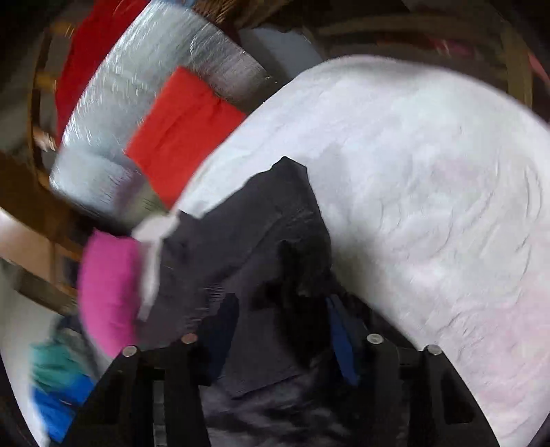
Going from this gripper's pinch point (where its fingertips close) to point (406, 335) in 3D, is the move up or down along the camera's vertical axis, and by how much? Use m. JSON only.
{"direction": "down", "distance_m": 0.025}

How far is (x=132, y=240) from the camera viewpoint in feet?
1.376

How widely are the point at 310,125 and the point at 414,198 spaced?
19.6 centimetres

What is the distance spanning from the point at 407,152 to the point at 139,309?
0.622 metres

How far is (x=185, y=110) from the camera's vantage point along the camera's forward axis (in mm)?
520

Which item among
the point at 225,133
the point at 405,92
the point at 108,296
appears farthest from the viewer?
the point at 225,133

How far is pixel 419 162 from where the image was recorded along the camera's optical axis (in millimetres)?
146

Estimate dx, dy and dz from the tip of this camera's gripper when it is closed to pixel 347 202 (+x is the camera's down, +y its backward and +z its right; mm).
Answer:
(-71, -56, 62)

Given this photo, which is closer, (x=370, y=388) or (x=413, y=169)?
(x=370, y=388)

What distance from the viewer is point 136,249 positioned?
15.92 inches

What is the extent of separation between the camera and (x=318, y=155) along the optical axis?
0.237m

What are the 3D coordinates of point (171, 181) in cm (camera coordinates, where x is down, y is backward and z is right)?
(-18.6, -58.3, -34.3)

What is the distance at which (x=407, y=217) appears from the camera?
141 millimetres

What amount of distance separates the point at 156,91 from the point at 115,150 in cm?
28.5

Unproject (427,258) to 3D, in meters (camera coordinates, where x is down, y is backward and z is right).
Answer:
(0.013, -0.120, 0.104)

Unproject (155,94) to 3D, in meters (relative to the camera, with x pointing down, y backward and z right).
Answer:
(-0.522, -0.521, -0.443)

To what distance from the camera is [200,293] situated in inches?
9.84

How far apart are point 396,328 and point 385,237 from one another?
0.228ft

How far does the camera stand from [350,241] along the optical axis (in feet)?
0.550

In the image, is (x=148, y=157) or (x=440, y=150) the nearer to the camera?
(x=440, y=150)

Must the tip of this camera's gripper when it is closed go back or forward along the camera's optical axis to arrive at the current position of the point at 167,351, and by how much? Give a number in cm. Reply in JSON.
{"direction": "back", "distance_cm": 6.6}

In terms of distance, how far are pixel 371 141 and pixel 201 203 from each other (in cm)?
33.9

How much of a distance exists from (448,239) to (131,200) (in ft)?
3.422

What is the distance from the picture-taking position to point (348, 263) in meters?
0.161

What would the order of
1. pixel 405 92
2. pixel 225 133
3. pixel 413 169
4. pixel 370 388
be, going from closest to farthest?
pixel 370 388, pixel 413 169, pixel 405 92, pixel 225 133

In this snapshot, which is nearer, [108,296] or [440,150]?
[440,150]

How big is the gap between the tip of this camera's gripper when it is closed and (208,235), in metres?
0.188
